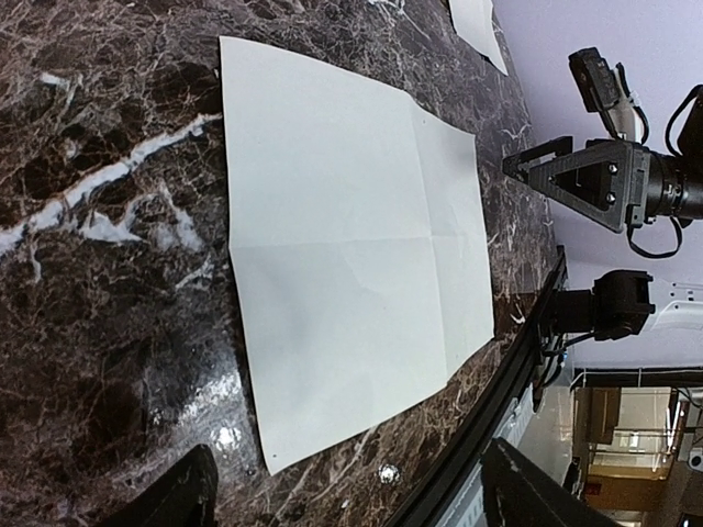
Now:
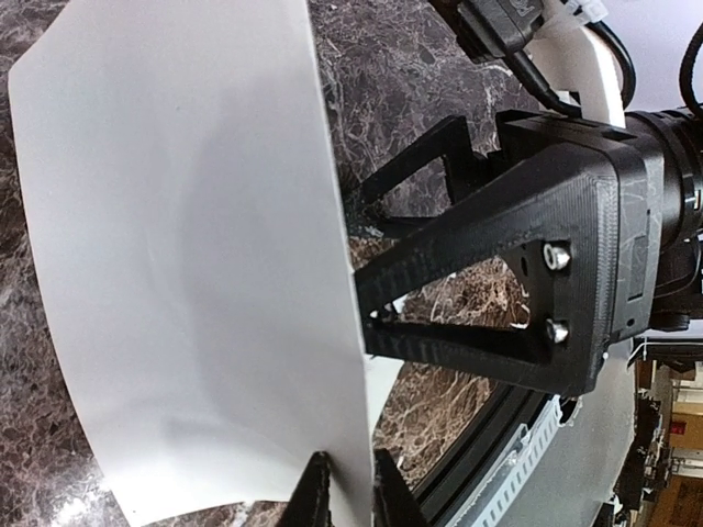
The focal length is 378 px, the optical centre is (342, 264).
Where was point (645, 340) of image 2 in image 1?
[584, 370]
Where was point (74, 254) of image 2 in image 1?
[328, 167]
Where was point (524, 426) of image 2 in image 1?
[515, 399]
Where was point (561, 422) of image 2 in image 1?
[534, 410]
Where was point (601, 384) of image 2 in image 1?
[554, 395]
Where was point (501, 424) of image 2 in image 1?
[504, 391]
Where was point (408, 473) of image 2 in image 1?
[461, 406]
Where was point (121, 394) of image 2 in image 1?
[341, 281]
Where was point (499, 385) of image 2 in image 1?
[504, 359]
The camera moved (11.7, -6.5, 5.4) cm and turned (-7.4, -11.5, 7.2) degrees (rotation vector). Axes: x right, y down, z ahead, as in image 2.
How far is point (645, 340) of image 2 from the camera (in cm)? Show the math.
Same point in image 1: (584, 370)
Lens distortion: too large to triangulate
Depth by eye ≈ 51.2 cm
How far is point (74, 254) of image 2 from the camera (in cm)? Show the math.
Same point in image 1: (328, 167)
Lens distortion: too large to triangulate
Depth by eye ≈ 11.2 cm
